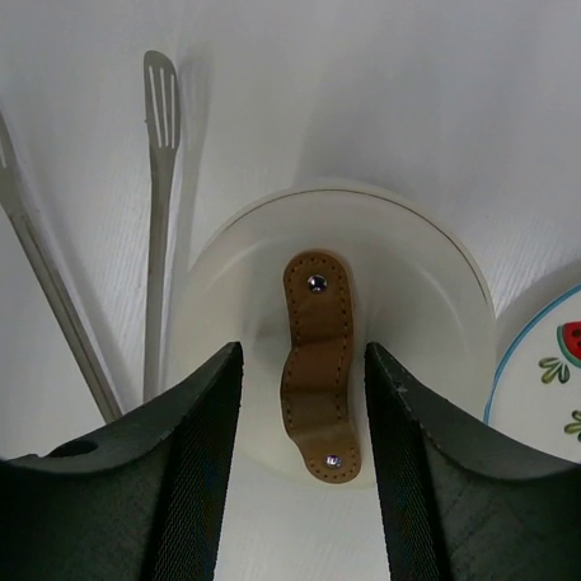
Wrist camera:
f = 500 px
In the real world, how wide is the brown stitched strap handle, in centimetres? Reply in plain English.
It measures about 1.9 cm.

